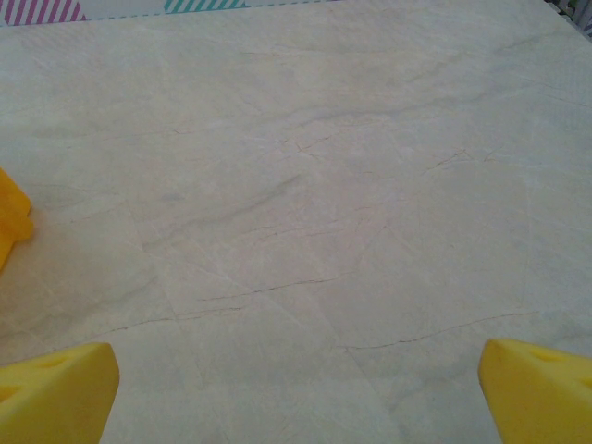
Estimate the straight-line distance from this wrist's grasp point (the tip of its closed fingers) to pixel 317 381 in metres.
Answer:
0.059

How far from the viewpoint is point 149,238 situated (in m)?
0.192

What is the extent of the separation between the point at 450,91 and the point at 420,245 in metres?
0.141

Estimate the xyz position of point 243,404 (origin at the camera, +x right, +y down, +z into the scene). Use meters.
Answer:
(-0.019, 0.070, 0.140)

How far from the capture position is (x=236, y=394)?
0.142m

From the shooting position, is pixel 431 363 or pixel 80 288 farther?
pixel 80 288

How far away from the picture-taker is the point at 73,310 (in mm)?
169

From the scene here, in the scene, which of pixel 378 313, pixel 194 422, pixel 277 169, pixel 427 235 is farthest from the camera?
pixel 277 169

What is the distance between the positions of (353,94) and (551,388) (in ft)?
0.755

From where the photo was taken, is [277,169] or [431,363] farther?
[277,169]

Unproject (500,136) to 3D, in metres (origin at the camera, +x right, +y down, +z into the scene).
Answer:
(0.132, -0.055, 0.227)

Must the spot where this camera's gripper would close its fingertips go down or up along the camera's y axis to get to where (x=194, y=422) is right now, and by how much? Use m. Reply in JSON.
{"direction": "down", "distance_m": 0.041}

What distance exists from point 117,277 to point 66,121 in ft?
0.495

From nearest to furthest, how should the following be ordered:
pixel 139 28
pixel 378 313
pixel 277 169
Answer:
pixel 378 313 → pixel 277 169 → pixel 139 28

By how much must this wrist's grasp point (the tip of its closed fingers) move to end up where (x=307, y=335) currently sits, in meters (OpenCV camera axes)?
(0.005, 0.013, 0.063)

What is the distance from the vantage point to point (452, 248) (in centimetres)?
17.8

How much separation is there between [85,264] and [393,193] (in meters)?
0.167

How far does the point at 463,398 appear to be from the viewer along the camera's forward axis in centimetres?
13.7

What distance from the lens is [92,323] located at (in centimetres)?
16.4

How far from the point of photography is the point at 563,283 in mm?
164

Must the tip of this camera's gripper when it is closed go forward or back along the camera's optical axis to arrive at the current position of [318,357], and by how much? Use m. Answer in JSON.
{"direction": "forward", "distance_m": 0.057}

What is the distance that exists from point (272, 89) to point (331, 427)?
0.742ft

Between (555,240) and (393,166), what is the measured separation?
9.0cm

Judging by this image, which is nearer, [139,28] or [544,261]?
[544,261]

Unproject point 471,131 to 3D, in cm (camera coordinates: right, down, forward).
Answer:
(11.5, -5.9, 23.1)

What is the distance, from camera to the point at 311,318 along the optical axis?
0.160 metres

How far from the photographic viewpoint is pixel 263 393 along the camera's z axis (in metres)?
0.142
